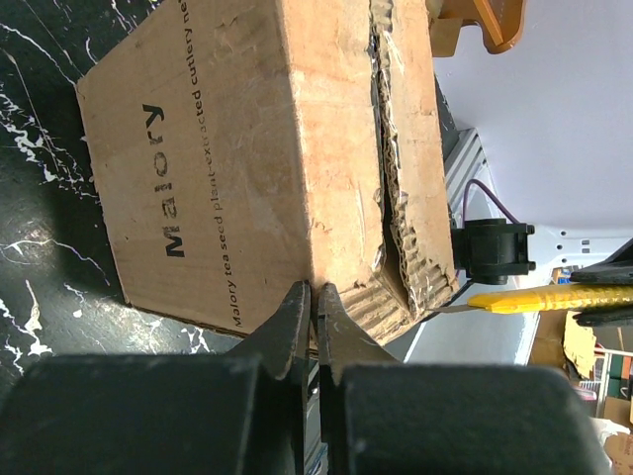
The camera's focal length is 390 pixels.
Question: Splitting the photo down the middle, which half would be safe to throw away if the yellow utility knife at (568, 296) is needed, left or right? Return JSON.
Answer: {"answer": "left"}

Question: Would a small pan to the left move the yellow utility knife at (568, 296) closer to the edge of the picture? Return JSON.
Answer: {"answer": "yes"}

